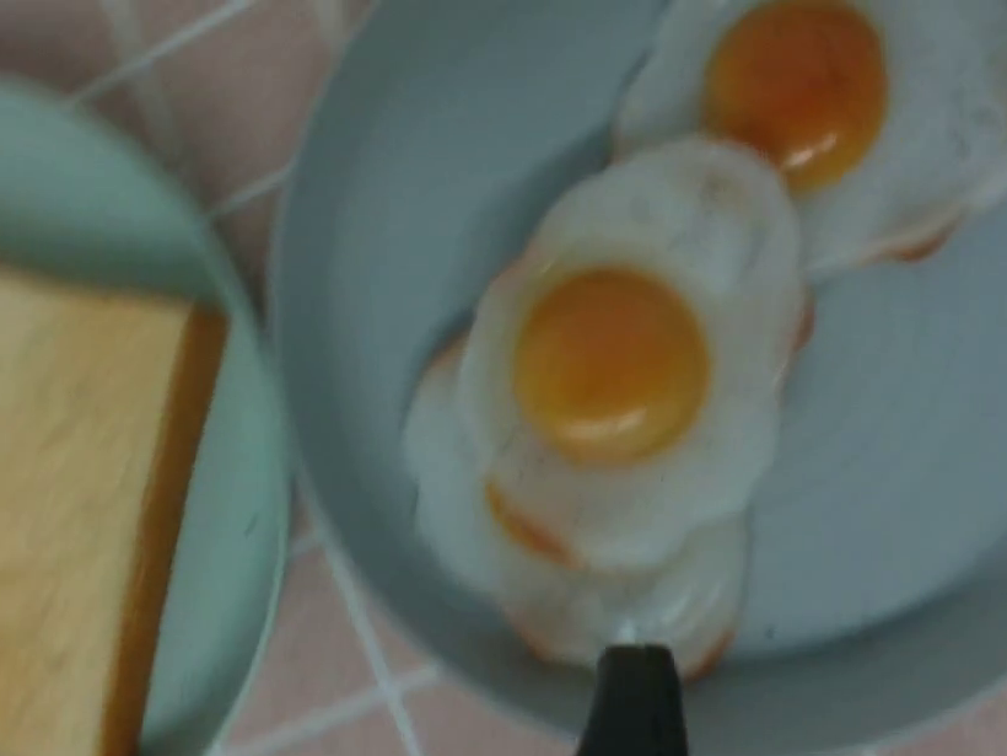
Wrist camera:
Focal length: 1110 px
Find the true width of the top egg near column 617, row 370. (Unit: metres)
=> 0.066 metres.
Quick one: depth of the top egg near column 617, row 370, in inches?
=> 8.9 inches.
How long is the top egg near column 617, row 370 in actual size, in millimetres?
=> 94 millimetres.
